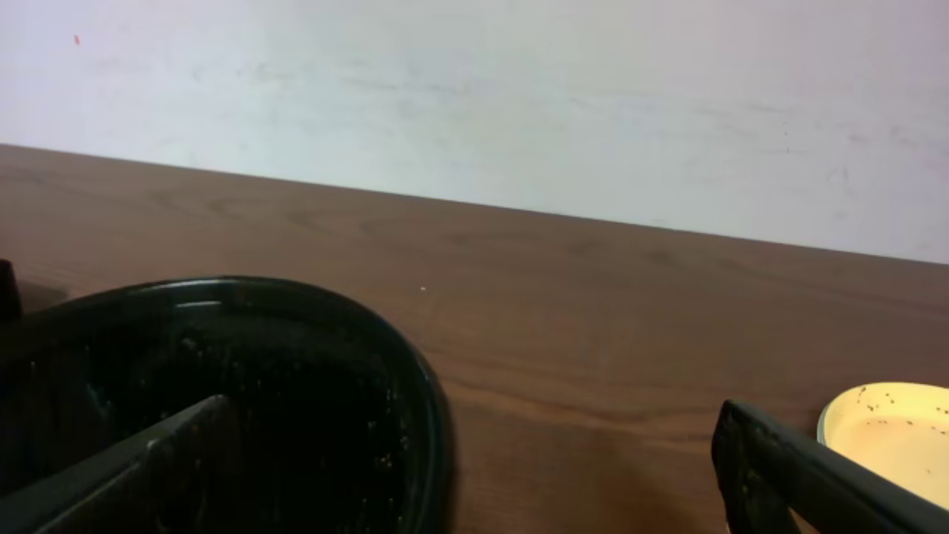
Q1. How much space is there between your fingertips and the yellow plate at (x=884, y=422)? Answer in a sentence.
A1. Measured from the fingertips, the yellow plate at (x=884, y=422) is 357 mm away.

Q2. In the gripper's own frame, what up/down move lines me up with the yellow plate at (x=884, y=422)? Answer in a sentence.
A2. The TCP, moving up or down in the tool frame to center on the yellow plate at (x=884, y=422), needs to go 154 mm down.

